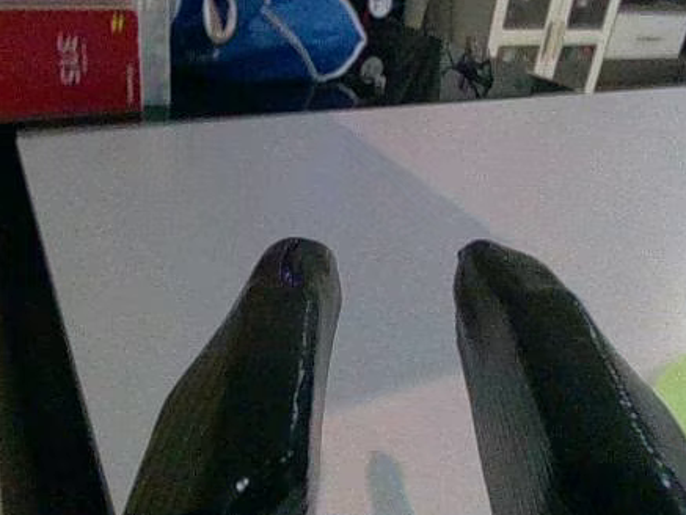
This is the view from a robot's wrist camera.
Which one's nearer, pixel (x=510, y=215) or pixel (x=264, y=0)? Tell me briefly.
The closer one is pixel (x=510, y=215).
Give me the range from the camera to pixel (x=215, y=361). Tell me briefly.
Pixel (x=215, y=361) sits about 72 millimeters away.
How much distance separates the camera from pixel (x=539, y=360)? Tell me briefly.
It's about 69 millimeters away.
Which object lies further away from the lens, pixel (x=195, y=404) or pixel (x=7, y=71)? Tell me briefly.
Pixel (x=7, y=71) is further.
